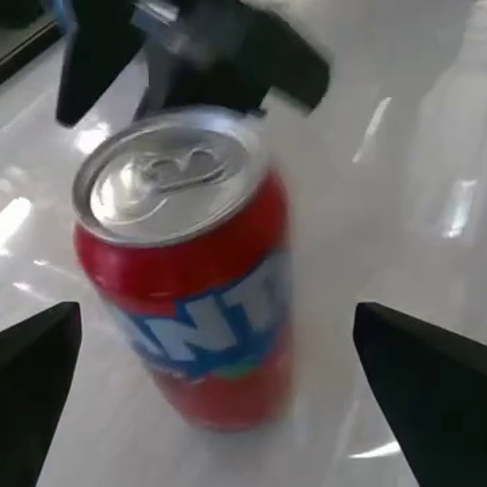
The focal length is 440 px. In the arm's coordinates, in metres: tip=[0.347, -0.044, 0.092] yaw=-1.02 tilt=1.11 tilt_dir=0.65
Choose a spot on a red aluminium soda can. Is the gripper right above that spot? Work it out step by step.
Red aluminium soda can: at (179, 194)
Spot straight below the gripper: (231, 345)
Error right in the picture ~ -0.006 m
Error up in the picture ~ 0.024 m
Picture right, in the arm's axes = (cos(yaw), sin(yaw)) = (cos(-1.02), sin(-1.02)) = (0.523, -0.852)
Picture up, in the arm's axes = (-sin(yaw), cos(yaw)) = (0.852, 0.523)
Move = error right * picture right + error up * picture up = -0.006 * (0.523, -0.852) + 0.024 * (0.852, 0.523) = (0.017, 0.018) m
New position = tip + move = (0.347, -0.044) + (0.017, 0.018) = (0.364, -0.026) m
Distance to move = sqrt(0.017**2 + 0.018**2) = 0.025 m
Lined up (within 0.02 m)? 0.025 >= 0.02, so no
